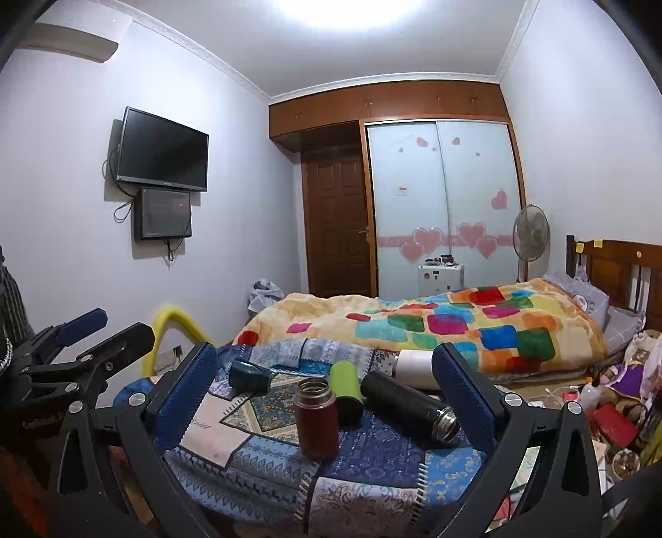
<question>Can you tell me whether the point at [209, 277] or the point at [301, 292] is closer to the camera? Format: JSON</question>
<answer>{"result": "point at [209, 277]"}</answer>
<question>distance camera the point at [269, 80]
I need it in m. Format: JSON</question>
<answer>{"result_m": 1.94}</answer>
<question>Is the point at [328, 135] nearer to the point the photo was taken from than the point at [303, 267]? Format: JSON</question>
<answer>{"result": true}</answer>
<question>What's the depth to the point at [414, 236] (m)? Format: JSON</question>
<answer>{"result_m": 2.18}</answer>
